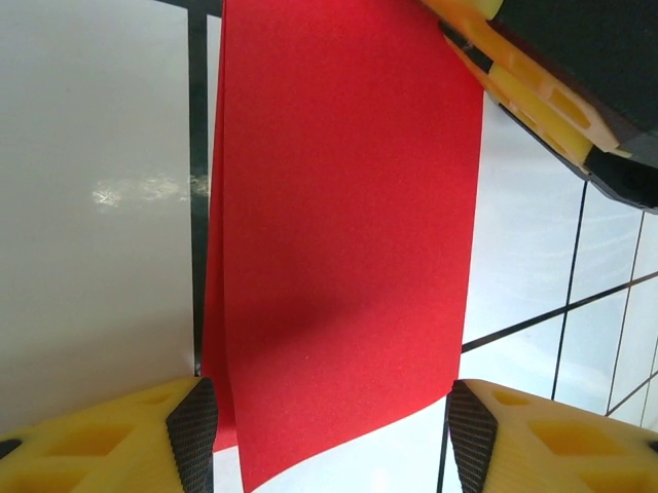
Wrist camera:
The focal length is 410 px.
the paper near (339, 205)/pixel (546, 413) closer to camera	pixel (546, 413)
